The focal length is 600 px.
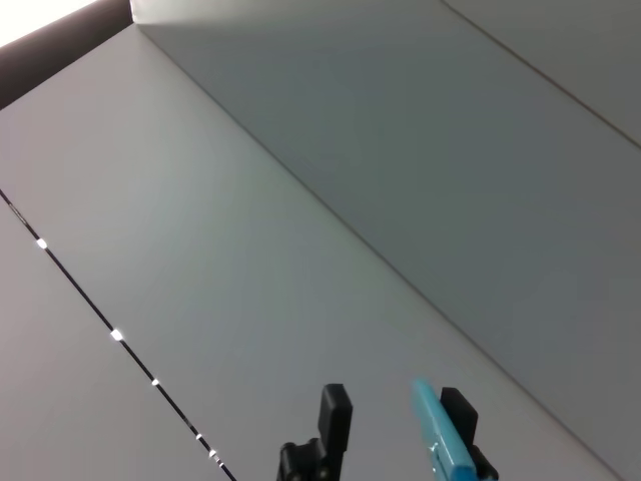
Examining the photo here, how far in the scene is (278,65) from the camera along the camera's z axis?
80.1 centimetres

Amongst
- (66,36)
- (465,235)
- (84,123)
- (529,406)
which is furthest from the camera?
(66,36)

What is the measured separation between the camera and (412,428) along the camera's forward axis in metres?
0.78

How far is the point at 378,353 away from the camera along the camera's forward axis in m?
0.82

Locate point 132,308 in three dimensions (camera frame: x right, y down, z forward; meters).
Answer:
(-0.270, 0.092, 0.847)

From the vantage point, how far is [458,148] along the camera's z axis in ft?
2.08

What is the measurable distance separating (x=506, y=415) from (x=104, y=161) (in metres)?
0.70

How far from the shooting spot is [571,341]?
0.68 m

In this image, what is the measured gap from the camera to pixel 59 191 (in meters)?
0.94

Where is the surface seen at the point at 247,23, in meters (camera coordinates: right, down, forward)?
(-0.104, -0.287, 0.803)

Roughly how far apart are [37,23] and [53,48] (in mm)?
92

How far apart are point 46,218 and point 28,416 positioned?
0.976 feet

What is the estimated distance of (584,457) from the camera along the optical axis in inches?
30.39

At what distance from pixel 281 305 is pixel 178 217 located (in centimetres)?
21.5

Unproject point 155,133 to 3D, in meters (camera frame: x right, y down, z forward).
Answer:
(-0.281, -0.177, 0.997)

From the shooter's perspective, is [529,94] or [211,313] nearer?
[529,94]

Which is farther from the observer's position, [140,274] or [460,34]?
[140,274]

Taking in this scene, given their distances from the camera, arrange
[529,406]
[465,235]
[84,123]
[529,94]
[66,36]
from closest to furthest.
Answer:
[529,94]
[465,235]
[529,406]
[84,123]
[66,36]

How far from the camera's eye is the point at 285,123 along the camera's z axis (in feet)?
2.86

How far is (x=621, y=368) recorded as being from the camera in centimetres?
64.3

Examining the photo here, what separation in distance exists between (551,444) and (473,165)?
390mm

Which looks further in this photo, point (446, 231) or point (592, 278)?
point (446, 231)

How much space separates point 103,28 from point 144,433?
6.078 ft
